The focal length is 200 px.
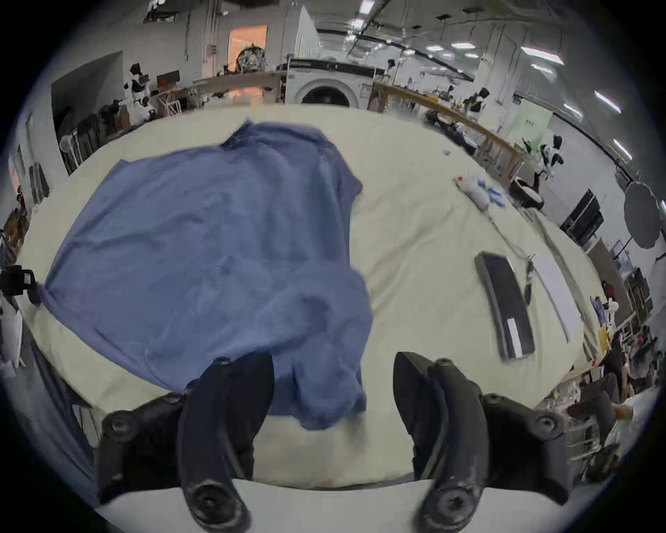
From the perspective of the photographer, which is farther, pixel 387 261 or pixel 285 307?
pixel 387 261

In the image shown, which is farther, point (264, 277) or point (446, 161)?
point (446, 161)

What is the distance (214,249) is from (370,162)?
0.342m

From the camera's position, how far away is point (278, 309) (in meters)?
0.175

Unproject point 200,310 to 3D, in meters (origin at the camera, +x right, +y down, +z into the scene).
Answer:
(-0.133, 0.044, 0.167)

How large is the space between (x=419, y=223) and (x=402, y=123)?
2.603 feet

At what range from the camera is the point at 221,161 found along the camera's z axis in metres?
0.313

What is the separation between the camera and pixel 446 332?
0.185m

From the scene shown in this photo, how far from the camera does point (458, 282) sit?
0.226 meters

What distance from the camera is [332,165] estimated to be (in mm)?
314

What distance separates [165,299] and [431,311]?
0.980 feet

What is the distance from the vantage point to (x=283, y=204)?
253 millimetres

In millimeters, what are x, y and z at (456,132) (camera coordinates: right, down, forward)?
(2452, -2658, 2814)

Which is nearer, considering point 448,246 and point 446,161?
point 448,246

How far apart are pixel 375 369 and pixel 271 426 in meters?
0.105

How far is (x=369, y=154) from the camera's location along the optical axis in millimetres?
404

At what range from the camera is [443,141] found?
2.325 feet

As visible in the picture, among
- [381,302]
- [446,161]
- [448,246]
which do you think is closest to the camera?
[381,302]

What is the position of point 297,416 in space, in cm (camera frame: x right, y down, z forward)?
(-2.9, 12.3, 12.9)

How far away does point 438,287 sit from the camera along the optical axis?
0.711ft

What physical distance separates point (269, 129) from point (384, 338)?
1.378 ft

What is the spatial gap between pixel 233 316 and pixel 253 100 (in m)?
2.175

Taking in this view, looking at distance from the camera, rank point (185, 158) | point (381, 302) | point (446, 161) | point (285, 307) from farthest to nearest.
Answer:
point (446, 161) → point (185, 158) → point (381, 302) → point (285, 307)
